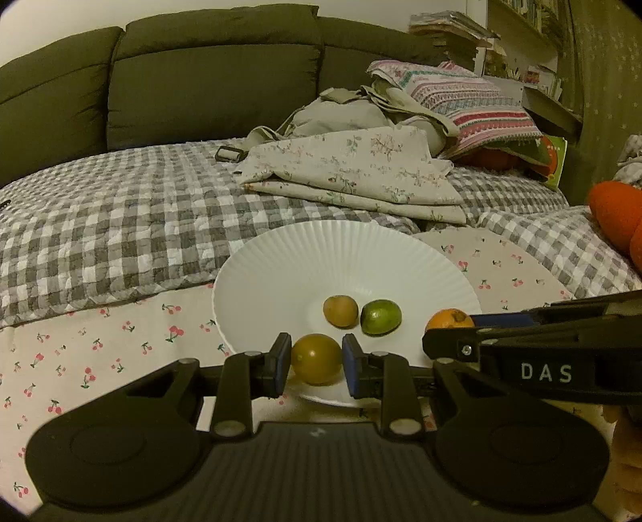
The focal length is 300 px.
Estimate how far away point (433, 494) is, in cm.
3.9
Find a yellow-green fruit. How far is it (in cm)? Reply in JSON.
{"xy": [315, 359], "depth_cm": 14.7}
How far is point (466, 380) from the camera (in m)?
0.08
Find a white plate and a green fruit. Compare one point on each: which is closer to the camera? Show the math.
White plate: at (273, 287), depth ≈ 25.3 cm
Green fruit: at (382, 314), depth ≈ 22.5 cm
Depths: 22.5 < 25.3
Closer to the camera: green fruit
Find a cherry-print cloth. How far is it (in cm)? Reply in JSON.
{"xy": [70, 370], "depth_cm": 17.2}
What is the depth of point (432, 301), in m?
0.25
